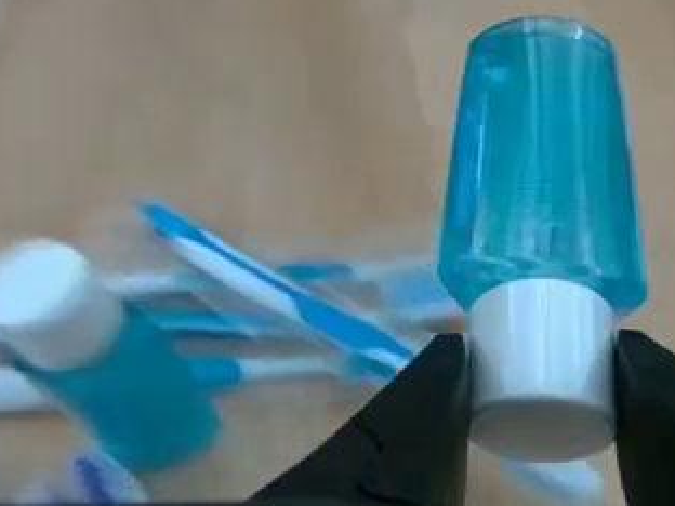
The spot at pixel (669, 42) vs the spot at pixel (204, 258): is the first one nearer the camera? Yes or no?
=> no
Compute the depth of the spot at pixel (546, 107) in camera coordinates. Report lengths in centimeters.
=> 12.3 cm, roughly.
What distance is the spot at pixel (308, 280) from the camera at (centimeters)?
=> Maybe 25.9 cm.
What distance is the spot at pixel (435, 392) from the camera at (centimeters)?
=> Roughly 8.2 cm.
